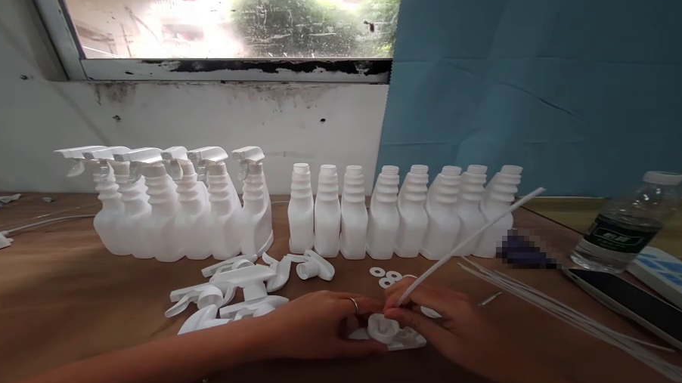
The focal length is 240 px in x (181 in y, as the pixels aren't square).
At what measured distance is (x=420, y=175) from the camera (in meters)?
0.416

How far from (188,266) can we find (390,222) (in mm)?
373

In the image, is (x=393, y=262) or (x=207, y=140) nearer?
(x=393, y=262)

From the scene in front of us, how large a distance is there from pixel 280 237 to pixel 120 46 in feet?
9.291

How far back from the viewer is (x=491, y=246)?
1.554ft

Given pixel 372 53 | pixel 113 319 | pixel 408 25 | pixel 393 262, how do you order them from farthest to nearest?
pixel 372 53
pixel 408 25
pixel 393 262
pixel 113 319

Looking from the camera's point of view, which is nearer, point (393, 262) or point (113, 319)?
point (113, 319)

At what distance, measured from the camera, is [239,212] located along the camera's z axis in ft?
1.305

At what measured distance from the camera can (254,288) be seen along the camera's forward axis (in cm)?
32.8

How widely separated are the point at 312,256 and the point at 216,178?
0.238m

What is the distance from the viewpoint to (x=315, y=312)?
9.54 inches

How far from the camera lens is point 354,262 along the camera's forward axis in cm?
43.7

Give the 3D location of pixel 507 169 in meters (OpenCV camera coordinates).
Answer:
(0.273, -0.048, 0.437)

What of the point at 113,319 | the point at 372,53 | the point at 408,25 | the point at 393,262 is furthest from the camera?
the point at 372,53

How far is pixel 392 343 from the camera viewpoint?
264mm

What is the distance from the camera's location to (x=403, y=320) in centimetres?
24.3

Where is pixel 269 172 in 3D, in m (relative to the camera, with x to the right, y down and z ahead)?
(-0.222, -0.077, 0.717)

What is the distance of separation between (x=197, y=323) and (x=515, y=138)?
0.872m

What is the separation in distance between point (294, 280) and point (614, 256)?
1.786ft

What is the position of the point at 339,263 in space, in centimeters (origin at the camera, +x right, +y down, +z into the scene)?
(-0.6, 17.1, 43.3)

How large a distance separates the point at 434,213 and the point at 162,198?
1.521 feet

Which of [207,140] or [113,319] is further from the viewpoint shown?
[207,140]

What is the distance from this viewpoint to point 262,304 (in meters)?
0.301
